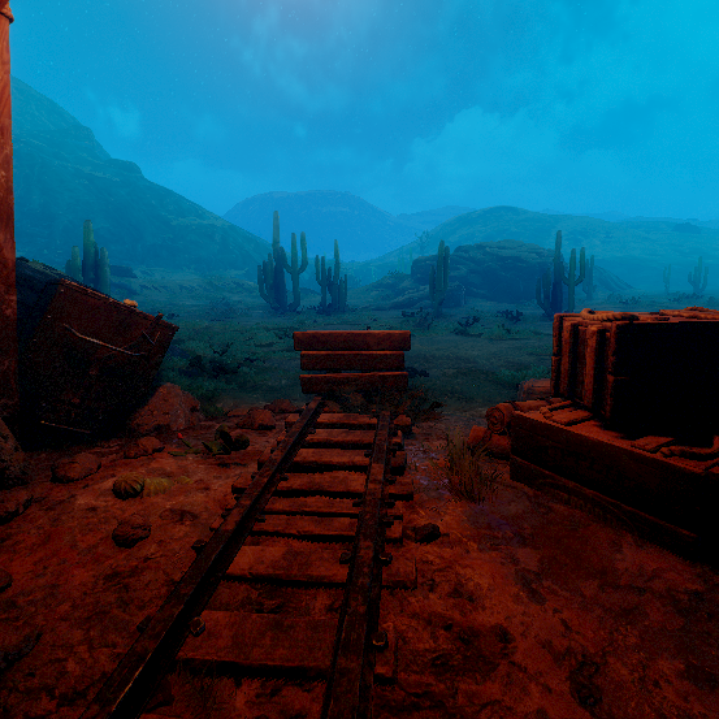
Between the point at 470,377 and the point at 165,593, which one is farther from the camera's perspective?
the point at 470,377

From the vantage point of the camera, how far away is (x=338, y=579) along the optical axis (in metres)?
1.93

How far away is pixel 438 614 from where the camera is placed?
1744 mm

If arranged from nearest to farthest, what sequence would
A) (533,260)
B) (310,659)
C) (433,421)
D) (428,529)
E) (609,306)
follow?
(310,659), (428,529), (433,421), (609,306), (533,260)

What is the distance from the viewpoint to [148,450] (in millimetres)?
3298

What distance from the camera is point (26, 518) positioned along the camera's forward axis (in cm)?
230

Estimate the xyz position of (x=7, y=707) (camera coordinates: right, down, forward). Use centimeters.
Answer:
(-113, 111, 140)

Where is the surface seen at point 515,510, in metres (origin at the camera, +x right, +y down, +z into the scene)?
(0.92, 0.87, 2.46)

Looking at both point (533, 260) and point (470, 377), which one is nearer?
point (470, 377)

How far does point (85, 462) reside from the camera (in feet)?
9.62

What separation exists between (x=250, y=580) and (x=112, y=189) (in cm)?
6172

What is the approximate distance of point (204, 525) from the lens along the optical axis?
7.79 feet

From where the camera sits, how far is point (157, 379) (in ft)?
20.3

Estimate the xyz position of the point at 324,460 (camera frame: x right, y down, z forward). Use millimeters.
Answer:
(-252, 733, 3090)

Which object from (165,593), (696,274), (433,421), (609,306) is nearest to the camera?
(165,593)

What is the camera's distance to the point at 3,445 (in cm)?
269

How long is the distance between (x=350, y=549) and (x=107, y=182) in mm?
63110

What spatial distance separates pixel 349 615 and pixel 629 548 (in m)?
1.45

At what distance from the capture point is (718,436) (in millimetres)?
2184

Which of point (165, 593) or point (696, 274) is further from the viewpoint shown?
point (696, 274)

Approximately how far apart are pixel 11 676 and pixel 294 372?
21.8 ft

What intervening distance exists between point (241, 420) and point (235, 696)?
299cm

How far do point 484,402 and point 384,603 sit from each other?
4556 millimetres
